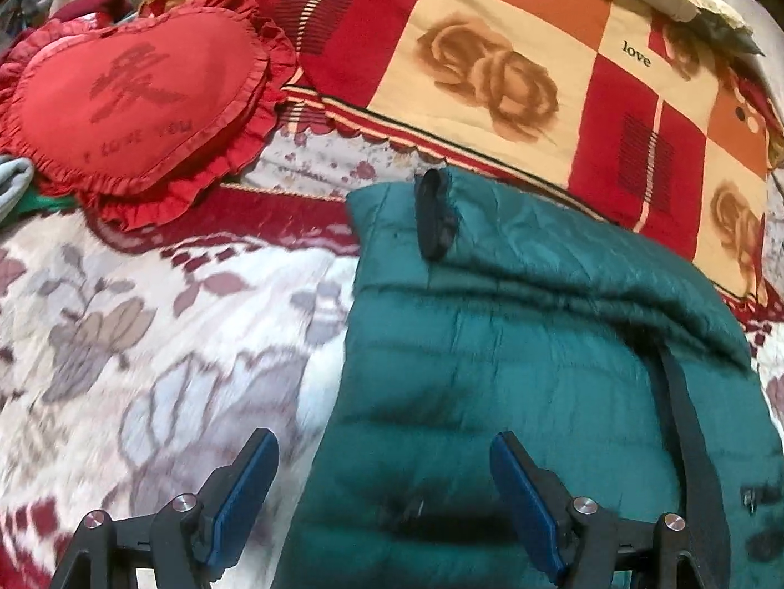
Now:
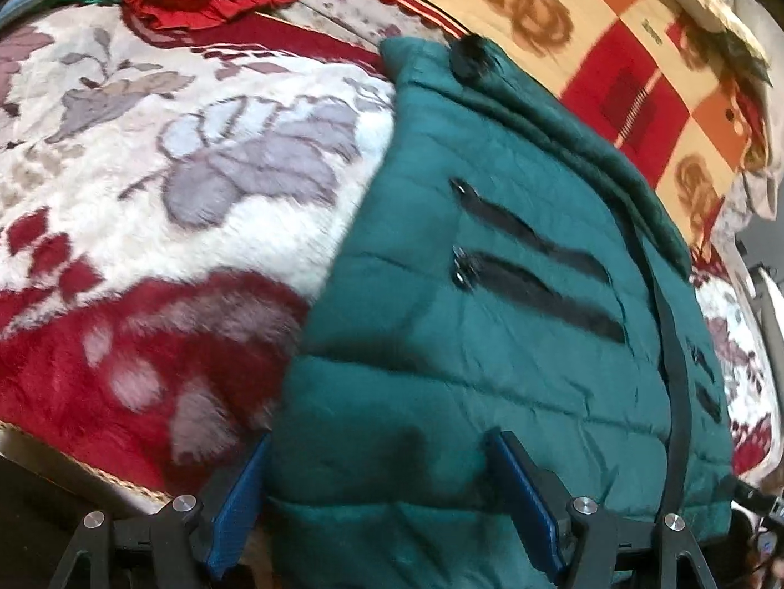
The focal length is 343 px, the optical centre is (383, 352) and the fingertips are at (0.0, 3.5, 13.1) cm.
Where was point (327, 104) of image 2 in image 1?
[262, 369]
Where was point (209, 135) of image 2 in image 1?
[158, 435]
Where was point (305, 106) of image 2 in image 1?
[241, 378]
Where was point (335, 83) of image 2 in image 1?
[282, 311]
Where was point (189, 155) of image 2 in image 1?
[144, 466]
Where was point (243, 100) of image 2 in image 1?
[188, 367]
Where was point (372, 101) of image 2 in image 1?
[329, 320]
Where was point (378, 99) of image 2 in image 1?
[337, 311]
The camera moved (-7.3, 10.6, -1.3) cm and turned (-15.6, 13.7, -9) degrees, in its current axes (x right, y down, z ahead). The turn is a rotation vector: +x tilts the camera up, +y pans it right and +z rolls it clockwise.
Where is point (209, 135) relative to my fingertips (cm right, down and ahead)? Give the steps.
Match in image 1: (158, 435)
Lens distortion: large, but it has little effect on this depth
With the camera's turn undone = (158, 435) rotated by (15.6, -13.7, 9) degrees = (16, 297)
Shift in x = 16 - 209 = -193 px
Pixels from centre = 16 - 383 = -367 px
Depth = (focal length * move right - pixels from centre * move ahead) / shift = (343 * (-7.3) - (-367) * (-1.3)) / (-193) = (-2503.9 - 477.1) / (-193) = -2981 / (-193) = 15.4 cm
Right of the camera ~ -10.3 cm
Down from the camera ~ -12.9 cm
Offset = (right, down, depth) - fingertips = (-10.3, -12.9, 15.4) - (0.0, 3.5, 13.1) = (-10.3, -16.4, 2.3) cm
Between the fingers? no
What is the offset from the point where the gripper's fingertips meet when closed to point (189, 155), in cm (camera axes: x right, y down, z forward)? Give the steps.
Match in image 1: (144, 466)
Lens distortion: too large to triangulate
Depth ~ 13.8 cm
Right of the camera ~ -10.2 cm
Down from the camera ~ -10.4 cm
Offset = (right, down, depth) - fingertips = (-10.2, -10.4, 13.8) - (0.0, 3.5, 13.1) = (-10.2, -13.9, 0.7) cm
Between the fingers? no
